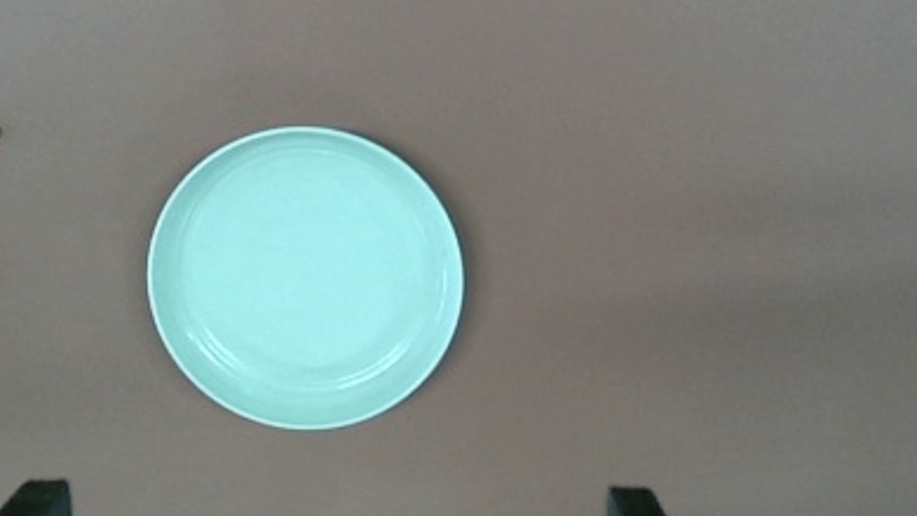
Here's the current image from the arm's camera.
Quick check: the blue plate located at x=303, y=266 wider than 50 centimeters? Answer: Nope.
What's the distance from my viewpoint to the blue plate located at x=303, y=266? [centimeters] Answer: Roughly 59.1 centimeters.
